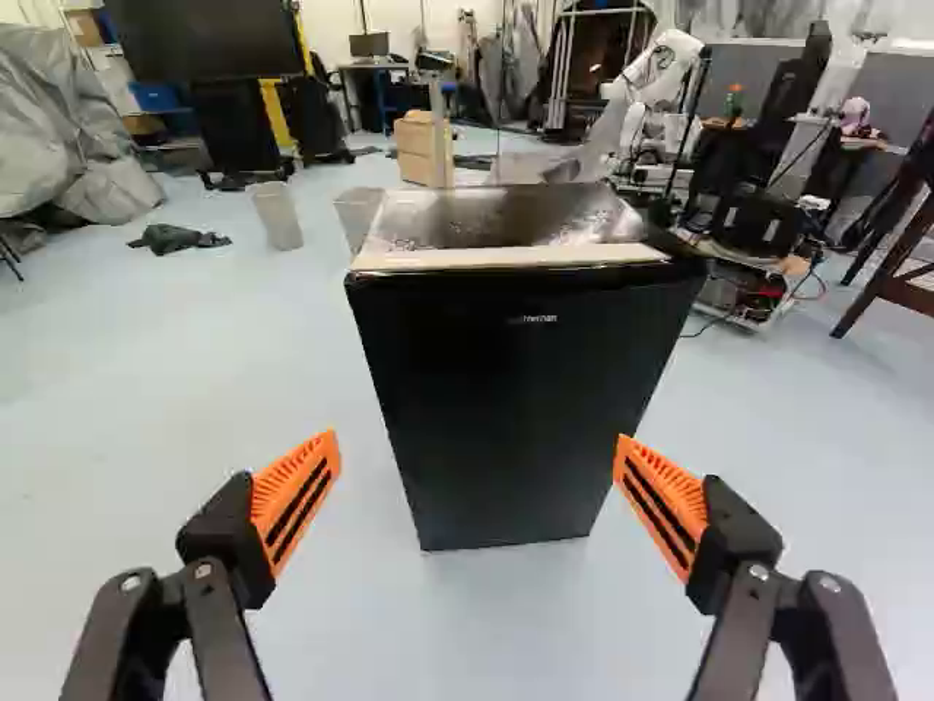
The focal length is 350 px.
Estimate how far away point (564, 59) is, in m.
4.354
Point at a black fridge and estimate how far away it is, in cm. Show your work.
Pixel: (518, 395)
Endpoints: (371, 373), (672, 349)
Apparent span = sqrt((672 - 371)**2 + (373 - 349)**2) = 302 px
Physical span ~ 46.3 cm
Distance = focal length * physical span / apparent span = 350 * 46.3 / 302 = 53.7 cm
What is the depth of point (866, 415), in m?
1.316
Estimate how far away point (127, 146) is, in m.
3.020
